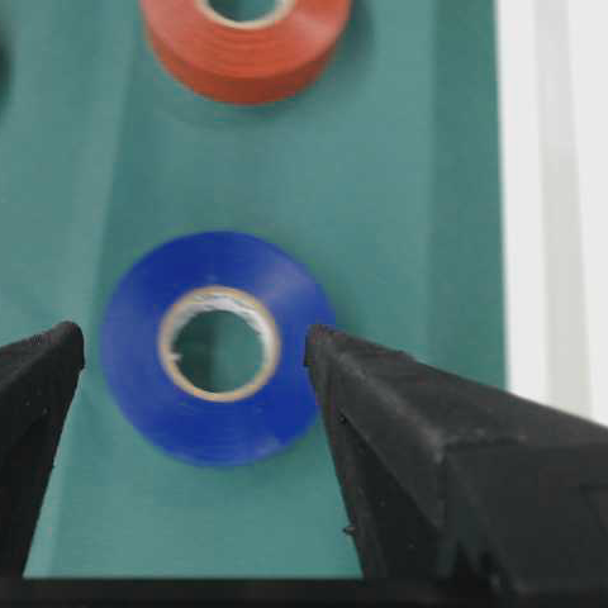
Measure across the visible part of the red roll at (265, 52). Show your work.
Actual size ≈ 6.3 cm
Edges: (155, 52), (331, 52)
Size in the image = 331 - 155 = 176 px
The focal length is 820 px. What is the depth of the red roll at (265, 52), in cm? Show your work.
Depth = focal length · actual size / size in the image = 820 · 6.3 / 176 = 29.4 cm
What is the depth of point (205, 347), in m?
0.28
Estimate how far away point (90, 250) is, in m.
0.28
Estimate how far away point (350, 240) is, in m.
0.29
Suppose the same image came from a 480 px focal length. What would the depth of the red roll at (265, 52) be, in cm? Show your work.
Depth = focal length · actual size / size in the image = 480 · 6.3 / 176 = 17.2 cm
